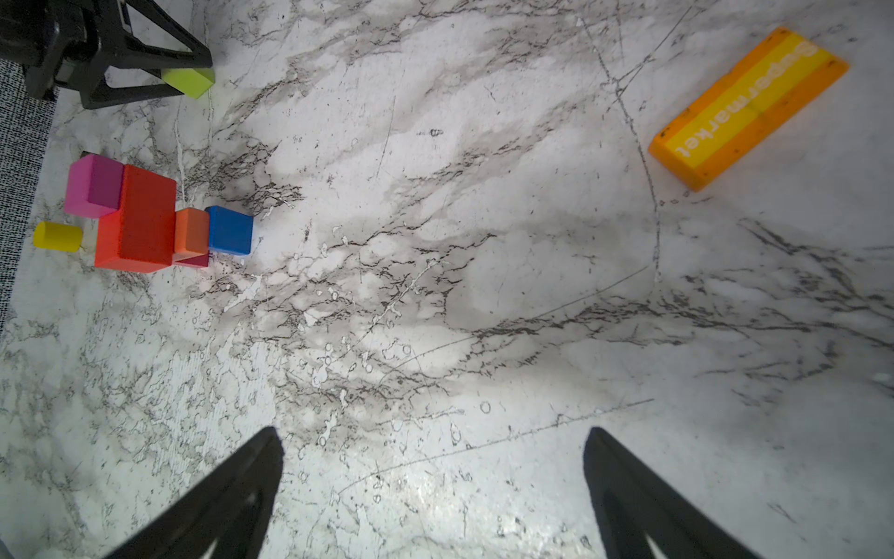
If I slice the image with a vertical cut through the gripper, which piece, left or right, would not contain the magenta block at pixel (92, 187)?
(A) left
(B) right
B

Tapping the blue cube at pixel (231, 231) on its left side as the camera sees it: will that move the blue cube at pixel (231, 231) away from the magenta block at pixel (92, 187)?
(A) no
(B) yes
B

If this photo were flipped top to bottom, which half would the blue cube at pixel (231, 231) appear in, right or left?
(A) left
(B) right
A

